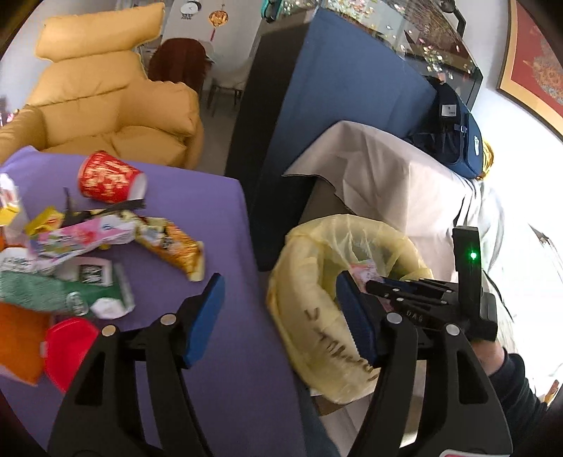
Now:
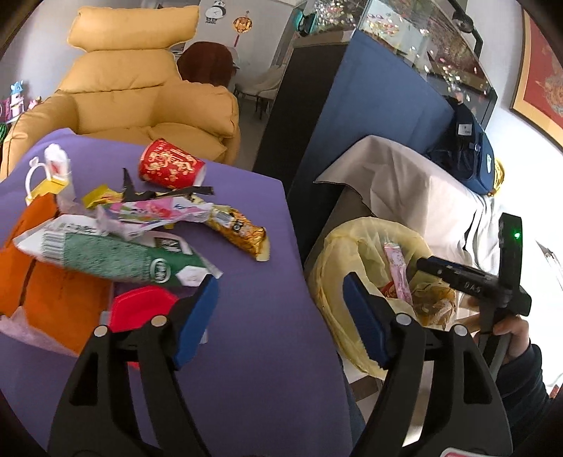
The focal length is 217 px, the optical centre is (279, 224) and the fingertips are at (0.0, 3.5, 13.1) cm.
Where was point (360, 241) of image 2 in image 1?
[323, 242]
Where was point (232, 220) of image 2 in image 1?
[161, 237]
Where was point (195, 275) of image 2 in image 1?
[109, 307]
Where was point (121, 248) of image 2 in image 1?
[42, 283]
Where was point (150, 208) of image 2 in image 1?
[76, 234]
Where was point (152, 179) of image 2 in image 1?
[92, 195]
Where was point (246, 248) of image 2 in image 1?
[179, 267]
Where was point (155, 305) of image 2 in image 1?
[80, 337]
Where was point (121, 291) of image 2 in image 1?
[55, 321]
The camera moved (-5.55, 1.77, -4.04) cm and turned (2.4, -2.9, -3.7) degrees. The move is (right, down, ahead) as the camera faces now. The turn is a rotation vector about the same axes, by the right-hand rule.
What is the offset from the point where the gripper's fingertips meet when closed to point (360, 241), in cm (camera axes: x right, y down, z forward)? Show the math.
Match in image 1: (323, 242)
Lens distortion: too large to triangulate
Depth by eye ≈ 30.6 cm
Right of the camera ≈ 12.2 cm
Down from the camera ≈ 2.5 cm
Offset = (right, down, depth) - fingertips = (12.2, 2.5, 30.6) - (0.0, 3.5, 13.1) = (12.2, -1.0, 17.5) cm
If I closed now, would that point be between the fingertips? no
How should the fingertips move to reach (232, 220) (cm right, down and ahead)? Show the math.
Match in image 1: (161, 237)
Lens distortion: too large to triangulate
Depth by eye ≈ 23.4 cm
Right of the camera = (x - centre x) × depth / focal length = (232 - 279) × 23.4 / 217 = -5.1 cm
Down from the camera = (y - centre y) × depth / focal length = (220 - 224) × 23.4 / 217 = -0.4 cm
Offset = (right, down, depth) - fingertips = (-5.1, -0.4, 23.4) - (0.0, 3.5, 13.1) = (-5.1, -3.9, 10.3) cm
If I closed now, would that point be between the fingertips? no
